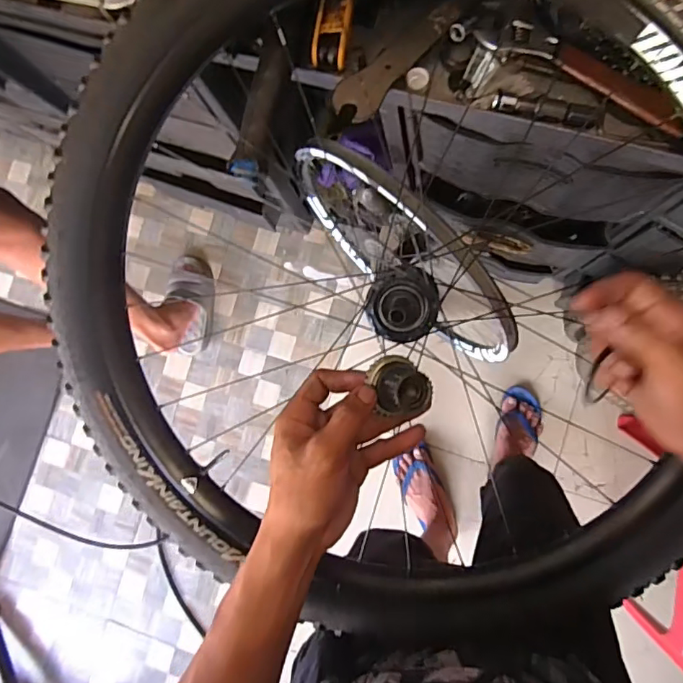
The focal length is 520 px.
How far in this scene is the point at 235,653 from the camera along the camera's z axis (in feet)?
1.214

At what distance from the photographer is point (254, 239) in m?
1.425

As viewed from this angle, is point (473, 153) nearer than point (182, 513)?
No

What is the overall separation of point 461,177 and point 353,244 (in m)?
0.615

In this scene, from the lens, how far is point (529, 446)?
49.18 inches

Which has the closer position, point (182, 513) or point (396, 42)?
point (396, 42)

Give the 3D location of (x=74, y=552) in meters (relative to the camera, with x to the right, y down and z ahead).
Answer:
(-0.712, 0.562, 1.499)

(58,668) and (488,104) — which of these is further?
(58,668)

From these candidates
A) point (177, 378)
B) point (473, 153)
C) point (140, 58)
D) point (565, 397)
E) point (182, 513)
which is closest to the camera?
point (140, 58)

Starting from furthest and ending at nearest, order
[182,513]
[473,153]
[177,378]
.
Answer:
[177,378]
[473,153]
[182,513]

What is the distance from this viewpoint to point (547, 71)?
49.5 centimetres

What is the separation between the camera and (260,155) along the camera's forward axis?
50.5cm

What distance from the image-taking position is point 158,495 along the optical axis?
578 mm

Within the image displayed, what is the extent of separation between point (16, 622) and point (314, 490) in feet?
5.043

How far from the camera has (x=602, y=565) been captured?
50.6 cm

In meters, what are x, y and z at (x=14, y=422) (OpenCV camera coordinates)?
(-0.902, 0.220, 1.532)

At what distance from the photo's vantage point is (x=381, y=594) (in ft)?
1.897

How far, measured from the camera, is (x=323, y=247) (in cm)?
140.5

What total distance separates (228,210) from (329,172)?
25.2 cm

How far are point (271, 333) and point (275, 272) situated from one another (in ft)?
0.547

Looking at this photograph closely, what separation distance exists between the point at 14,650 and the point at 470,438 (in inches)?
52.16

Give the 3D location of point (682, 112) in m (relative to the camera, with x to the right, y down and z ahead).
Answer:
(0.292, -0.196, 0.412)

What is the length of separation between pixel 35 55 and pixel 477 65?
0.718 meters
